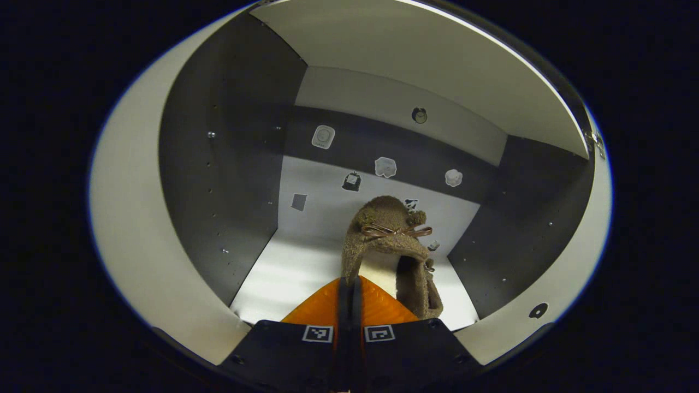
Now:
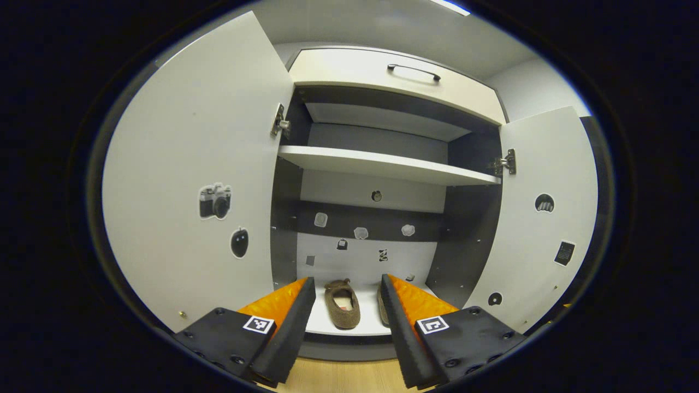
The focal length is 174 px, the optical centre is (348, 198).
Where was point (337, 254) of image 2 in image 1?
[343, 196]
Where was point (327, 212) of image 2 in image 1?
[335, 125]
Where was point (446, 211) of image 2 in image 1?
[502, 165]
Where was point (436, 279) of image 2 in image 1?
[466, 257]
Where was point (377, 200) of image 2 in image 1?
[420, 121]
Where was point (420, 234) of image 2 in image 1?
[465, 188]
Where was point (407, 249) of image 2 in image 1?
[443, 206]
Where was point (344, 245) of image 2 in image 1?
[354, 184]
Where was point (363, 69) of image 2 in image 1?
out of view
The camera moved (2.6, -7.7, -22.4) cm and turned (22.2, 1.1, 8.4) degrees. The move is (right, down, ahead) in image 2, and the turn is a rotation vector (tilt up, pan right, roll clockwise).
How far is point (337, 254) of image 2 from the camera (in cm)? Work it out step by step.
Match in image 1: (343, 196)
Lens distortion: too large to triangulate
Depth by eye ≈ 58.5 cm
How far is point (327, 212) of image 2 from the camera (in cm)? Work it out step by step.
Match in image 1: (335, 125)
Lens distortion: too large to triangulate
Depth by eye ≈ 58.4 cm
